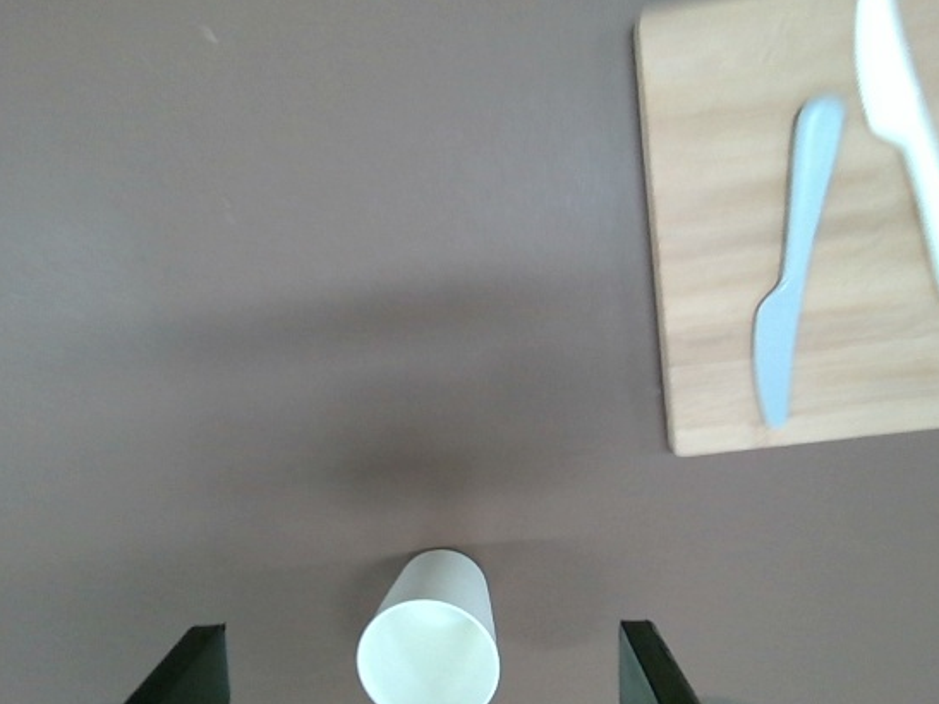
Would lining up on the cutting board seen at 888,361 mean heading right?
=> Yes.
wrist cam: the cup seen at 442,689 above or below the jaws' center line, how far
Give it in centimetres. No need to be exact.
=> Moving 13 centimeters down aligns it.
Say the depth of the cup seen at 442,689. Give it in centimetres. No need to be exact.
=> Roughly 38 centimeters.
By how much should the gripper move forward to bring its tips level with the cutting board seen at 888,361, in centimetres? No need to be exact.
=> 21 centimeters along the approach axis.
